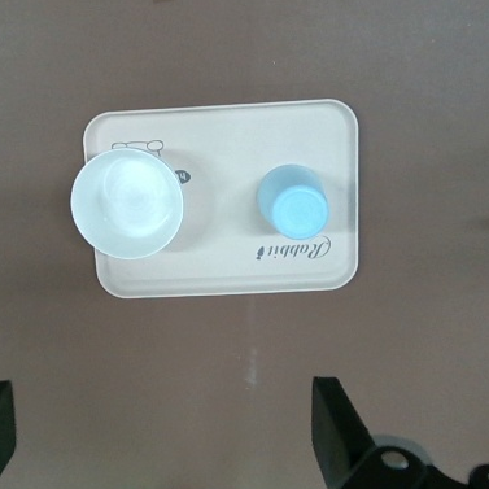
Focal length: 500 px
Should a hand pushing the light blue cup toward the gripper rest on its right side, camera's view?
Yes.
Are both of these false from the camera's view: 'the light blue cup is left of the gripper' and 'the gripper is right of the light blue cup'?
Yes.
